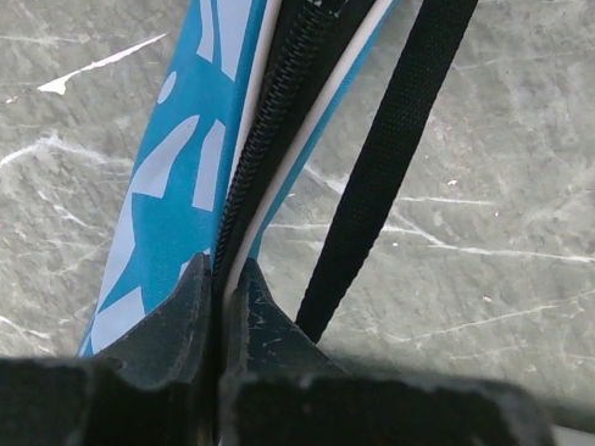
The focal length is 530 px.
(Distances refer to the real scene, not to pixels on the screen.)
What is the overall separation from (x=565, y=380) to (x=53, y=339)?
1.241 ft

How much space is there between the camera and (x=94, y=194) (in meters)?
0.350

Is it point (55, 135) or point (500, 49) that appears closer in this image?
point (500, 49)

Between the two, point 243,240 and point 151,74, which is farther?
point 151,74

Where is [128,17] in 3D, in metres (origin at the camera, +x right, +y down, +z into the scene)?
(-0.096, -0.117, 0.287)

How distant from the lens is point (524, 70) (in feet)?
0.846

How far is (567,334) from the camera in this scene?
0.318 metres

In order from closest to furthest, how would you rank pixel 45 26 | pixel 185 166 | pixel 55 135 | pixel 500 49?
pixel 185 166 → pixel 500 49 → pixel 45 26 → pixel 55 135

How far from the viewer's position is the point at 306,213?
32.0 cm

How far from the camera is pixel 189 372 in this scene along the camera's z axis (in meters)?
0.071

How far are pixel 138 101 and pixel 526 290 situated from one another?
9.92 inches

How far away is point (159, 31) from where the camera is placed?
0.942 ft

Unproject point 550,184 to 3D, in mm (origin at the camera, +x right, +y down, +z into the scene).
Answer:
(129, -20, 281)

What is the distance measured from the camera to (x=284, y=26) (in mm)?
100

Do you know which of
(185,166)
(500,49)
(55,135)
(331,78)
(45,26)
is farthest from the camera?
(55,135)

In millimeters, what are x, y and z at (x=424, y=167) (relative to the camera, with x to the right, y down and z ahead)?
(68, -30, 291)

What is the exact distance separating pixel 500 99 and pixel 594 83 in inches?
1.60

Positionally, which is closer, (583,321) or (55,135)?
(583,321)

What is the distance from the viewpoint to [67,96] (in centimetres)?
31.9

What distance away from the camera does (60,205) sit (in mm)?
360

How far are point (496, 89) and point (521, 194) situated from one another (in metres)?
0.058

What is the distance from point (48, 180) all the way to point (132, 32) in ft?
0.424

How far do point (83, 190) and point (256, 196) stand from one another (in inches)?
11.04
